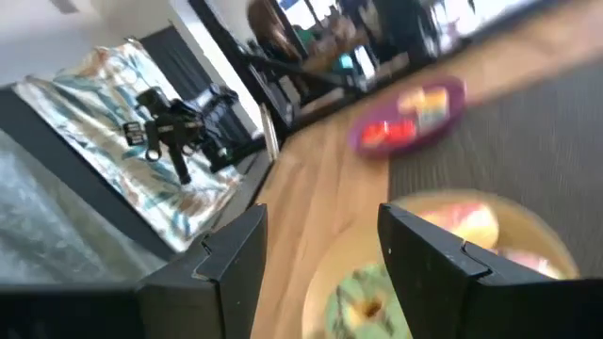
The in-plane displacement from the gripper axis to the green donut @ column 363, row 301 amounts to 38 mm to the right and 125 mm down.
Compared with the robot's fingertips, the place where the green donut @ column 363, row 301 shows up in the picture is lower.
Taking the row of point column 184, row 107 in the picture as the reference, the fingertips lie below it.
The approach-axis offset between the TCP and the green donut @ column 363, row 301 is 92 mm.
